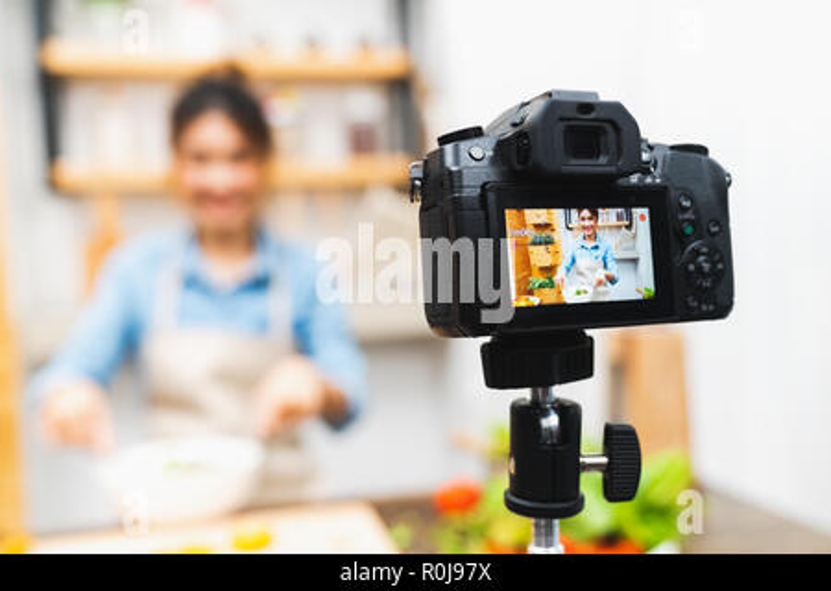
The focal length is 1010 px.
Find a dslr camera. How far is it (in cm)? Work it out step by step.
Pixel: (569, 224)
Edges: (421, 217), (728, 231)
Size in pixels = √((728 − 421)² + (231 − 217)²) = 307 px
True size ≈ 14.4 cm
Distance = focal length × true size / size in pixels = 1010 × 14.4 / 307 = 47.4 cm
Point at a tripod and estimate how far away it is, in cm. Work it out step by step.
Pixel: (554, 433)
Edges: (532, 333), (562, 551)
Size in pixels = √((562 − 532)² + (551 − 333)²) = 220 px
True size ≈ 10.9 cm
Distance = focal length × true size / size in pixels = 1010 × 10.9 / 220 = 50.0 cm
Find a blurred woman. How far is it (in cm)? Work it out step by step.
Pixel: (209, 307)
Edges: (194, 433), (239, 82)
Size in pixels = √((239 − 194)² + (433 − 82)²) = 354 px
True size ≈ 53.0 cm
Distance = focal length × true size / size in pixels = 1010 × 53.0 / 354 = 151.2 cm
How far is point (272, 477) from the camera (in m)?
1.447
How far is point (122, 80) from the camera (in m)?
1.893
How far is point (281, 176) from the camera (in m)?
1.877
